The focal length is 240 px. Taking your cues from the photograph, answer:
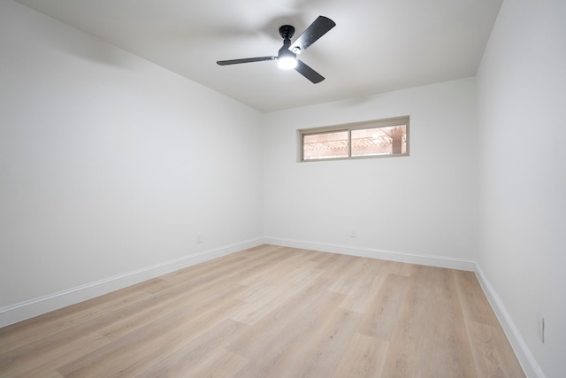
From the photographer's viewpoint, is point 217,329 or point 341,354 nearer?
point 341,354

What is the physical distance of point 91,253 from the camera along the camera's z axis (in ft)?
7.42

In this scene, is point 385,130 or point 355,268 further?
point 385,130

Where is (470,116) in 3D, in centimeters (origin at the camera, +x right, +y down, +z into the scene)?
(234, -90, 305)

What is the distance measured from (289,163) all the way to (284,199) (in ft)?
2.16

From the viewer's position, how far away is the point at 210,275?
2.84m

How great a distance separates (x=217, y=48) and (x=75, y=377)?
272 centimetres

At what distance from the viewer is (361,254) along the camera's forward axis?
12.0 ft

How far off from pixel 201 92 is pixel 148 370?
10.2ft

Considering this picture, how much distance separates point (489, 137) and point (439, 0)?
1.30 meters

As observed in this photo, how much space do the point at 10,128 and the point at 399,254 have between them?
420 centimetres

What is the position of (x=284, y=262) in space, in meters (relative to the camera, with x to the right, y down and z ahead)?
(0.02, 1.01, 3.37)

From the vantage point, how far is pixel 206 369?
4.41ft

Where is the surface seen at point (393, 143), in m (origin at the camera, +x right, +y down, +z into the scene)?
(1.62, -0.66, 3.59)

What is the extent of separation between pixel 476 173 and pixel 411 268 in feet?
4.61

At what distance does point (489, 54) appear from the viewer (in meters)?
2.27

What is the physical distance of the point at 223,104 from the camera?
3744 millimetres

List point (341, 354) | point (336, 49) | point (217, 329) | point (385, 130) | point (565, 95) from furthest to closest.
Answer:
point (385, 130) → point (336, 49) → point (217, 329) → point (341, 354) → point (565, 95)

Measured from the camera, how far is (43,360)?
1.42 m

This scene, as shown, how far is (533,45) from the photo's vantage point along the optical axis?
4.21 feet

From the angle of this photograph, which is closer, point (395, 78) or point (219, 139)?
point (395, 78)

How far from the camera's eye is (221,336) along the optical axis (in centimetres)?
165

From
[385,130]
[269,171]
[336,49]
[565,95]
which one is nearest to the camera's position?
[565,95]
